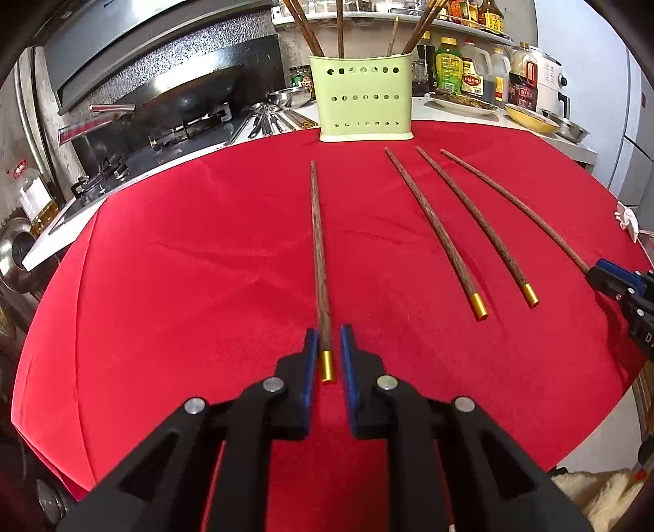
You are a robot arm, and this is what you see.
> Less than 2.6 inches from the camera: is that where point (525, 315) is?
No
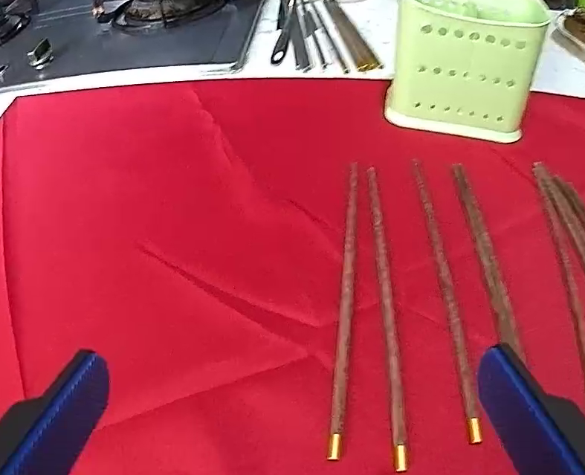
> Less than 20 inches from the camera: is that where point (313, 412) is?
Yes
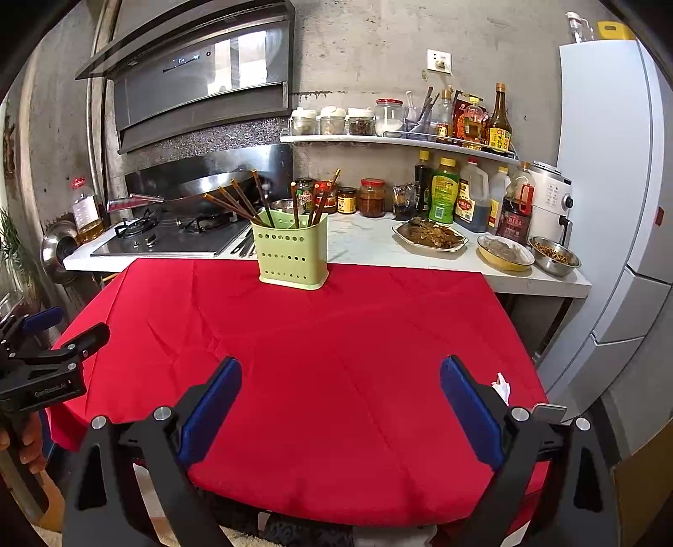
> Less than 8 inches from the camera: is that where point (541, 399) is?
No
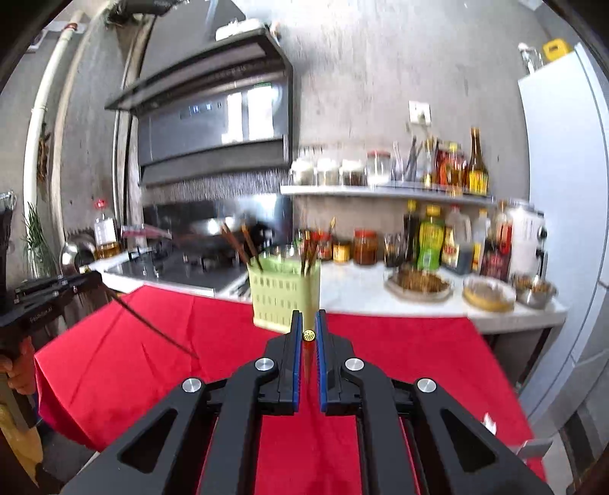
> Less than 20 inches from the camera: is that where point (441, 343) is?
Yes
